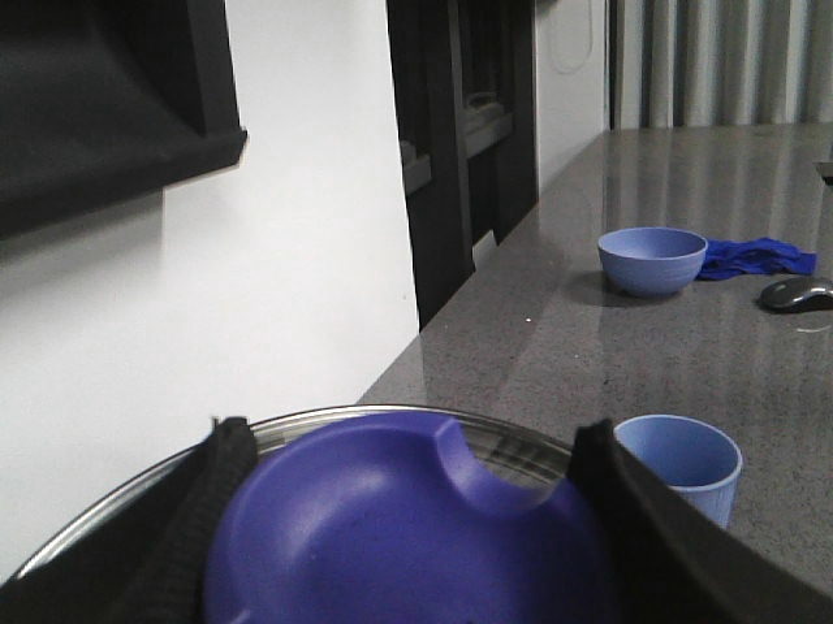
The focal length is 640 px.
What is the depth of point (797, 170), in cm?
152.8
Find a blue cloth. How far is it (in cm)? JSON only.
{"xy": [755, 254], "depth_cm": 95.5}
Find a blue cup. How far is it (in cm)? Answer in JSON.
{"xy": [677, 460], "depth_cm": 44.8}
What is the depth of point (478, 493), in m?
0.111
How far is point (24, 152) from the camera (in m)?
0.284
